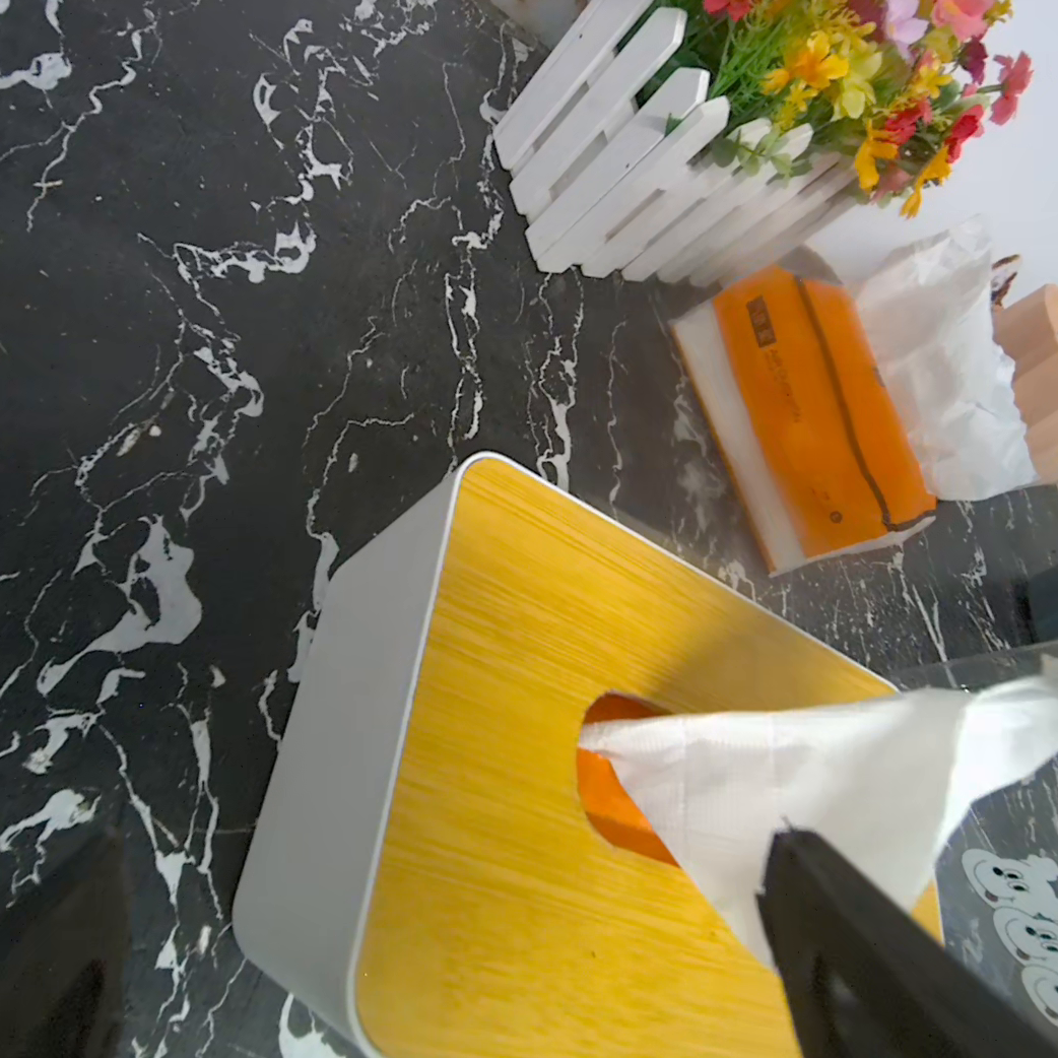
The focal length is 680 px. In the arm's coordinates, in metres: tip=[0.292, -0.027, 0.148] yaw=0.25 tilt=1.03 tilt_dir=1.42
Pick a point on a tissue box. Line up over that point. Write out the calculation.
Tissue box: pixel (520, 733)
Where the gripper would land: (202, 849)
Error right in the image ≈ 0.045 m
Error up in the image ≈ 0.024 m
Image right, in the arm's axes = (cos(yaw), sin(yaw)) = (cos(0.25), sin(0.25)) = (0.969, 0.247)
Image up, in the arm's axes = (-sin(yaw), cos(yaw)) = (-0.247, 0.969)
Move = error right * image right + error up * image up = 0.045 * (0.969, 0.247) + 0.024 * (-0.247, 0.969) = (0.038, 0.034) m
Goal = tip + move = (0.292, -0.027) + (0.038, 0.034) = (0.330, 0.007) m
Distance to move = sqrt(0.038^2 + 0.034^2) = 0.051 m
Lined up before moving (within 0.02 m)? 0.051 >= 0.02, so no
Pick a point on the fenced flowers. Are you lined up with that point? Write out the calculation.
Fenced flowers: pixel (646, 151)
Where the gripper would land: (202, 849)
Error right in the image ≈ 0.137 m
Error up in the image ≈ 0.270 m
Image right, in the arm's axes = (cos(yaw), sin(yaw)) = (cos(0.25), sin(0.25)) = (0.969, 0.247)
Image up, in the arm's axes = (-sin(yaw), cos(yaw)) = (-0.247, 0.969)
Move = error right * image right + error up * image up = 0.137 * (0.969, 0.247) + 0.270 * (-0.247, 0.969) = (0.066, 0.295) m
Goal = tip + move = (0.292, -0.027) + (0.066, 0.295) = (0.358, 0.268) m
Distance to move = sqrt(0.066^2 + 0.295^2) = 0.302 m
Lined up (within 0.02 m)? 0.302 >= 0.02, so no
